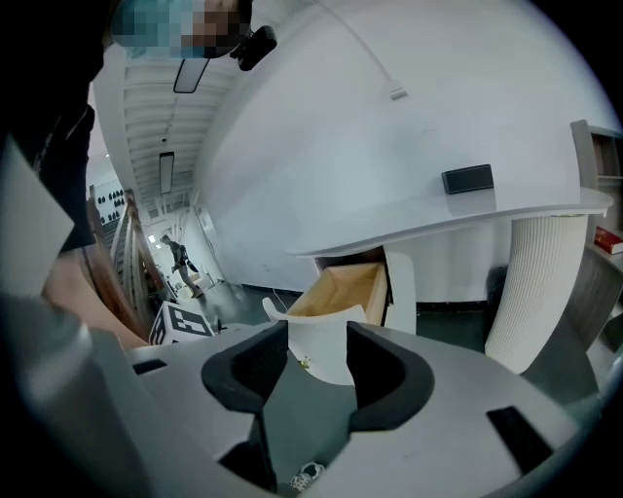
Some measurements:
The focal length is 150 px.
Query: Checking: how far is the surface at x=228, y=175 from my camera right now? Use m. No need to be exact.
Result: 1.6m
Query: Say how far the surface at x=283, y=311 is from the surface at x=272, y=196. Use m. No need to be exact.
Result: 1.2m
Query: Need depth of the surface at x=264, y=317 from the camera. Use m. No need to be exact.
Result: 1.6m
Query: Find the distance between the surface at x=272, y=196 and the camera. Use m. No need to be exact.
Result: 1.3m
Query: I need to know: is the surface at x=283, y=311 nearer the camera than the surface at x=405, y=176 is? True or false?
Result: false
Query: camera distance: the surface at x=353, y=282 less than the surface at x=215, y=242? True or false?
Result: true
Query: Distance from the surface at x=405, y=176 to the surface at x=228, y=175? Use m. No need to be exact.
Result: 1.9m
